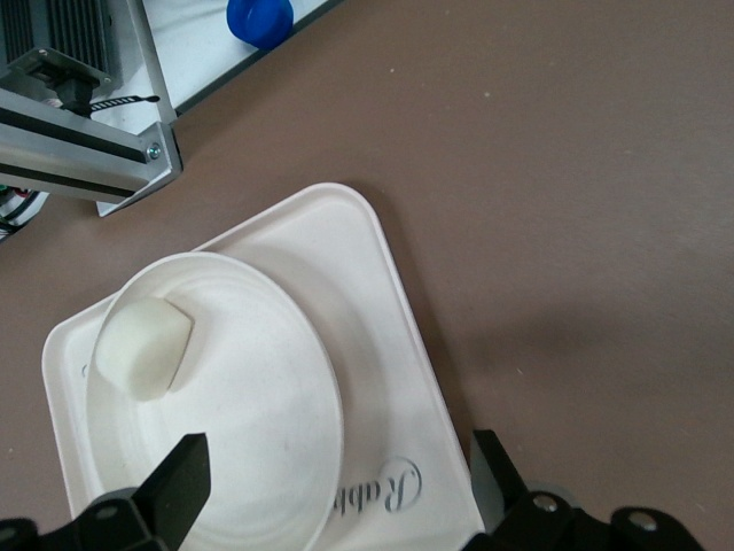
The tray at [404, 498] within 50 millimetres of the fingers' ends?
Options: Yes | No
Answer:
No
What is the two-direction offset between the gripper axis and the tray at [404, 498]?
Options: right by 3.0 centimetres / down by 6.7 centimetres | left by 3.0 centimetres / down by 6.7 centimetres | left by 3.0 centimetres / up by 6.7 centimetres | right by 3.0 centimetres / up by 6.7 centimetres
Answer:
right by 3.0 centimetres / down by 6.7 centimetres
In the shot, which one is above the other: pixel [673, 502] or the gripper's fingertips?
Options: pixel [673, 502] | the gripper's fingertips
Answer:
the gripper's fingertips
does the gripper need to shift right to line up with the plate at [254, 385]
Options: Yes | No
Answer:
No
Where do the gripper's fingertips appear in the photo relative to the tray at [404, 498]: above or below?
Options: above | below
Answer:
above
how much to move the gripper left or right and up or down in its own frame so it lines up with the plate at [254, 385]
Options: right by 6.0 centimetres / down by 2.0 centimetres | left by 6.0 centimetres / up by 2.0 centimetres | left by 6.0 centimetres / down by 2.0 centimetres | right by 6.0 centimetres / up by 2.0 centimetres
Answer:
left by 6.0 centimetres / down by 2.0 centimetres
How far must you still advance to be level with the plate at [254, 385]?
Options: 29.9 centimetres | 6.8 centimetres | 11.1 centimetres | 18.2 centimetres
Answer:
11.1 centimetres
